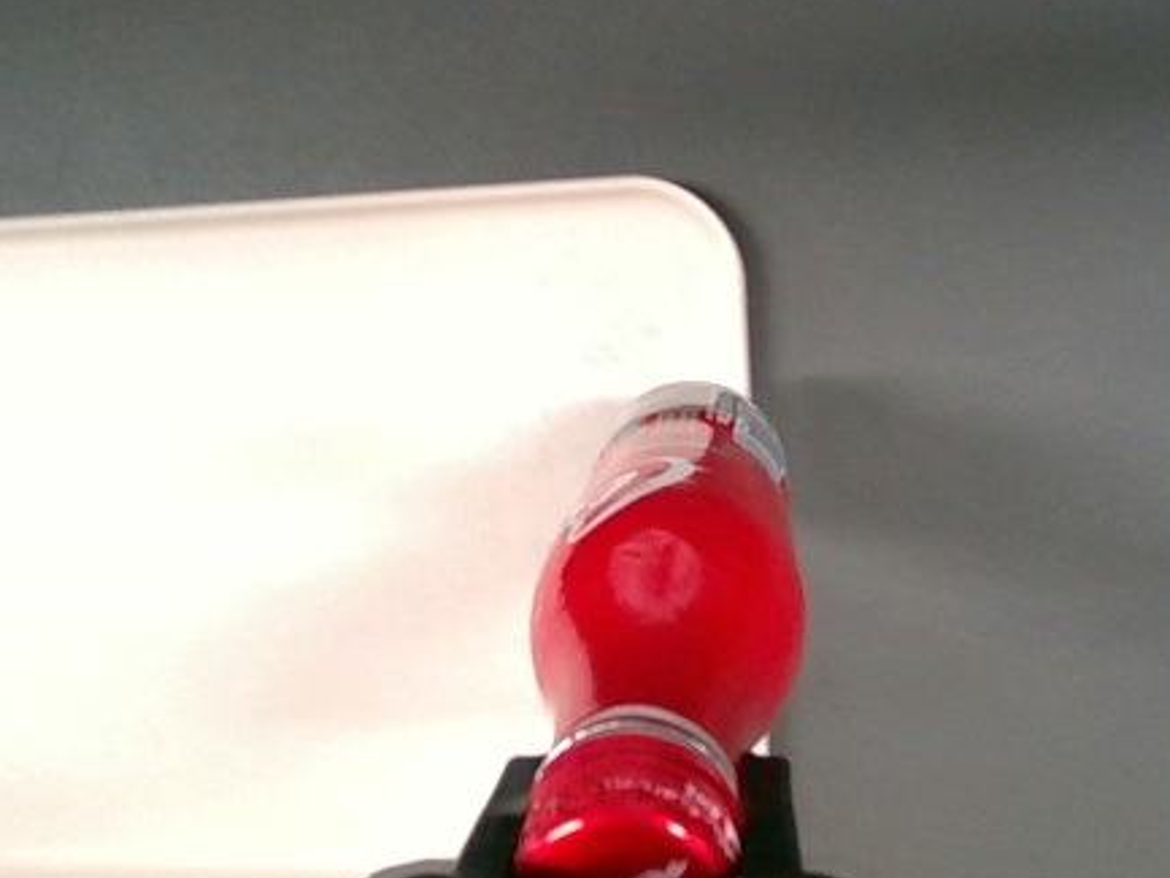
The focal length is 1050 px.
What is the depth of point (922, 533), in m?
0.361
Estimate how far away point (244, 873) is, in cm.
41.6
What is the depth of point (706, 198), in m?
0.343
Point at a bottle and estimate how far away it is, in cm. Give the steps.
Pixel: (668, 601)
Endpoints: (539, 677), (787, 694)
Apparent size = √((787 - 539)² + (694 - 677)²) = 249 px
True size ≈ 4.1 cm
Distance from the camera = focal length · true size / apparent size = 1050 · 4.1 / 249 = 17.3 cm
